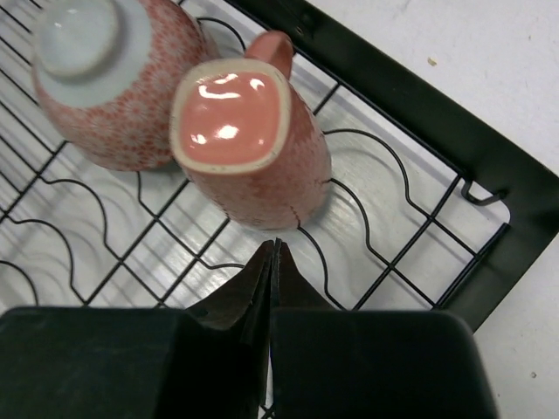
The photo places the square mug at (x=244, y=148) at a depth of 12 centimeters.
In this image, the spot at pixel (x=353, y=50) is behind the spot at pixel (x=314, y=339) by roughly 14 centimeters.
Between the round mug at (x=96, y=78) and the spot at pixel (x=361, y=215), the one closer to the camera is the round mug at (x=96, y=78).
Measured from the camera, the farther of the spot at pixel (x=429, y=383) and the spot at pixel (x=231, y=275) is the spot at pixel (x=231, y=275).
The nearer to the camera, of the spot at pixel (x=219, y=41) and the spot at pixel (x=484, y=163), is the spot at pixel (x=484, y=163).
